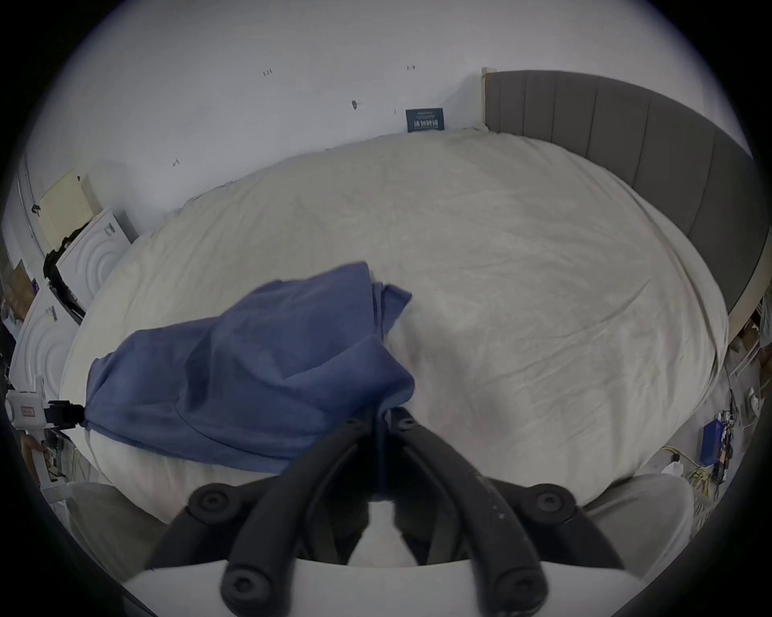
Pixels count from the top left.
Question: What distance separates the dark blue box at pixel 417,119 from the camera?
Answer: About 31.8 in.

